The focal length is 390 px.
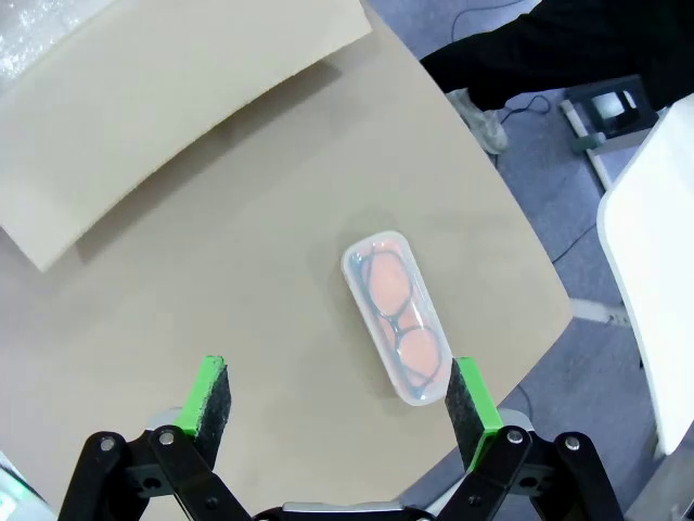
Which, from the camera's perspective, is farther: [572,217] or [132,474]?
[572,217]

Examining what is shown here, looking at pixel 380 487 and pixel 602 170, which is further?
pixel 602 170

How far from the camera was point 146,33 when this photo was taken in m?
0.216

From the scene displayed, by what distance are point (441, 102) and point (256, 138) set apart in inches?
7.30

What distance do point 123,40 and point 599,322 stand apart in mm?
1801

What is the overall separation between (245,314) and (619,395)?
1941 mm

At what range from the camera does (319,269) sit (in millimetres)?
338

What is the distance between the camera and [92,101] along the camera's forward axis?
0.708ft

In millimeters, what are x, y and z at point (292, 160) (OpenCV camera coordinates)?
(-48, -93, 328)

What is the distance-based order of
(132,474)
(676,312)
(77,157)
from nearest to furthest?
(132,474)
(77,157)
(676,312)

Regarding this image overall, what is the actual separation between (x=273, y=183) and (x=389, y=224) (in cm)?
10.9

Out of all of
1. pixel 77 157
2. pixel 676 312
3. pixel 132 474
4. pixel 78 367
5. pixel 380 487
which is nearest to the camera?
pixel 132 474

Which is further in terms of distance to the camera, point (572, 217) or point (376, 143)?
point (572, 217)

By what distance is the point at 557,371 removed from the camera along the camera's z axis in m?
1.407

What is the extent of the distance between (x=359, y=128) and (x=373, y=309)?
165 millimetres

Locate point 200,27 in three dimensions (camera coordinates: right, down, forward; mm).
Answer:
(-107, -175, 234)

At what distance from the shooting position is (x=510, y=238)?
38.6 centimetres

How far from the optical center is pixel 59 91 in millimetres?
199

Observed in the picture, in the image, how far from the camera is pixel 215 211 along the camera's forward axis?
314 mm

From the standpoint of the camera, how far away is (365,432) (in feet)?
1.165

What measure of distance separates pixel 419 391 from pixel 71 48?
1.364 ft

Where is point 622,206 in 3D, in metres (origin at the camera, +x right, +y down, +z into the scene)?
(0.389, -0.087, 0.454)

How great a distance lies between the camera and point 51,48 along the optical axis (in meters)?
0.188
